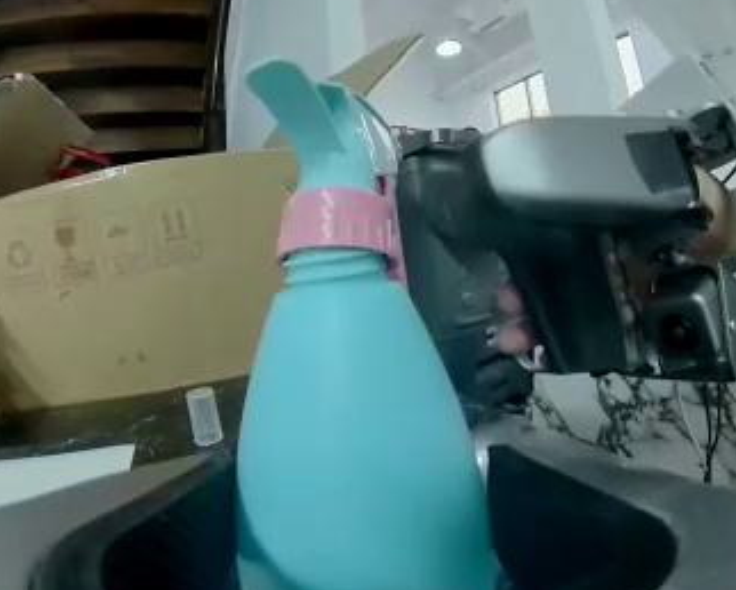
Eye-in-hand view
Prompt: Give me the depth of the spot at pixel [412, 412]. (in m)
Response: 0.068m

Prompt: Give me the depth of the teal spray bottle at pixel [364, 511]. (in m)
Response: 0.062m

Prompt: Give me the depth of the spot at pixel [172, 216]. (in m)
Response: 0.342m

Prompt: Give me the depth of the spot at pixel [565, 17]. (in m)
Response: 0.913m

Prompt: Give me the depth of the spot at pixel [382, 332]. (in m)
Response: 0.071m

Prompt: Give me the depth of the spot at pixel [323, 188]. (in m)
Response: 0.074m

